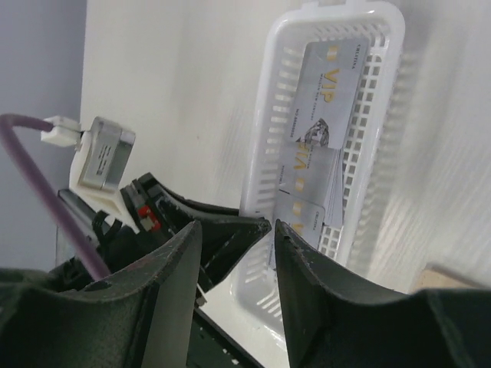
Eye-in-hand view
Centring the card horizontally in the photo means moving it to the left.
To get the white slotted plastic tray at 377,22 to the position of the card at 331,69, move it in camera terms 2.4 centimetres left, 2.1 centimetres down and 3.0 centimetres forward.
